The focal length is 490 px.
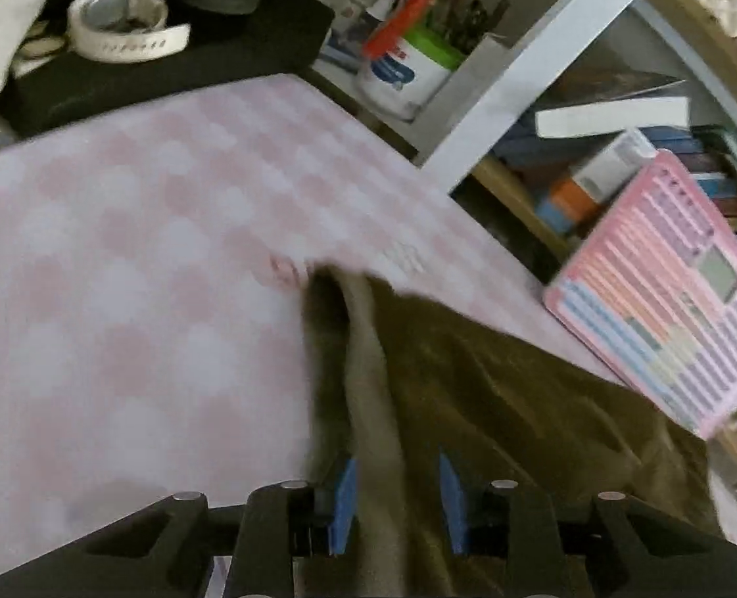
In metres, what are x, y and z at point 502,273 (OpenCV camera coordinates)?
(0.124, -0.025, 0.448)

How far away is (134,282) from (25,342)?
62 mm

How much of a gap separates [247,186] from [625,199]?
1.148 ft

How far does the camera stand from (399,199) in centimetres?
41.5

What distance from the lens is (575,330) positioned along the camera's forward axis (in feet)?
1.495

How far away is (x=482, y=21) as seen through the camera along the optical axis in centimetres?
55.9

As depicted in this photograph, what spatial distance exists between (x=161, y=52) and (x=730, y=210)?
0.590 m

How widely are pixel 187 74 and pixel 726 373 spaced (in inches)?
24.87

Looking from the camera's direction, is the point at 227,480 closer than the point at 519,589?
No

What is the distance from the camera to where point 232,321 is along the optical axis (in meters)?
0.233

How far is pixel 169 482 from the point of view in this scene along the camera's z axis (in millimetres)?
165

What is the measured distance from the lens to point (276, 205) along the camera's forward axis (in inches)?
12.28

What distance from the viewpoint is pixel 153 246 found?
0.232 m

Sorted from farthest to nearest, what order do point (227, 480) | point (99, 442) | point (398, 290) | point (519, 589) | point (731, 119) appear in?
point (731, 119) → point (398, 290) → point (227, 480) → point (99, 442) → point (519, 589)

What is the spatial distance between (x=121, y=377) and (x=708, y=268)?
21.32 inches

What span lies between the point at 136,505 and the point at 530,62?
17.50 inches

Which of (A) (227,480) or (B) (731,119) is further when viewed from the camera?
(B) (731,119)

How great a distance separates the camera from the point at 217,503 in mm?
171

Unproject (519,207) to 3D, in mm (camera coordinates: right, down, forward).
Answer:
(154, -97, 490)

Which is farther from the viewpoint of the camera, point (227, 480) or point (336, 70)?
point (336, 70)

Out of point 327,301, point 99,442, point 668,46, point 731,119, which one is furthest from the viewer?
point 668,46

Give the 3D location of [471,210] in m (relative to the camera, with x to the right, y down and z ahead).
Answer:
(0.113, -0.099, 0.534)

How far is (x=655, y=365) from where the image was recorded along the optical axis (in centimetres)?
46.7
